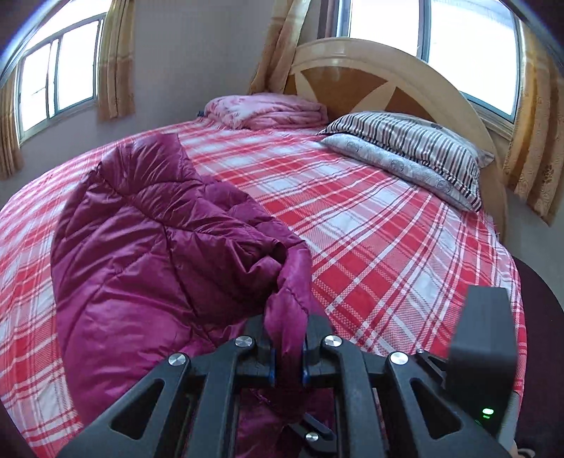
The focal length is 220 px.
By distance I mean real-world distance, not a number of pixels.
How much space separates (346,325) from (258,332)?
13.7 centimetres

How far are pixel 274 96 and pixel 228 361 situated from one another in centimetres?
127.8

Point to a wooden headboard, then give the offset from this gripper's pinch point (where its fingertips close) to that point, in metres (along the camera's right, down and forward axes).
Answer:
[356,85], offset (0.352, -0.809, 0.682)

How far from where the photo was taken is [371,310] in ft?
0.693

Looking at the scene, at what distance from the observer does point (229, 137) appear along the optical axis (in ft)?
2.286

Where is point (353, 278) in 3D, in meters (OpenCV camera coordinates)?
(0.081, 0.042, 0.244)

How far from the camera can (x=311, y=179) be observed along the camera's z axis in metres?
0.450

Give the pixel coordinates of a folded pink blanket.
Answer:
[268, 111]

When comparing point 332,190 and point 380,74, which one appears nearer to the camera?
point 332,190

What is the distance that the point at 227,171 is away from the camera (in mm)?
455

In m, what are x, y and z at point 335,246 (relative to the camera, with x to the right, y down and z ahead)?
(0.068, 0.005, 0.286)

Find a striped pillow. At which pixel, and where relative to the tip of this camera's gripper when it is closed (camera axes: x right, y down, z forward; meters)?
(416, 141), offset (0.409, -0.351, 0.399)

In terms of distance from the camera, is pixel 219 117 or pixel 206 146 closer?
pixel 206 146

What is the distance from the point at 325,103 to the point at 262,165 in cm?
82.0

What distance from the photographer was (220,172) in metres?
0.452

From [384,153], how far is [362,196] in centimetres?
27.4

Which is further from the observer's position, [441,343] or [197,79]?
[197,79]

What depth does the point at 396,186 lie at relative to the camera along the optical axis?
481mm

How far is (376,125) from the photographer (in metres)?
0.610

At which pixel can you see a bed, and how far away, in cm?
(370,226), 33.0 cm

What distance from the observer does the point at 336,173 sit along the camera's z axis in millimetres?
489
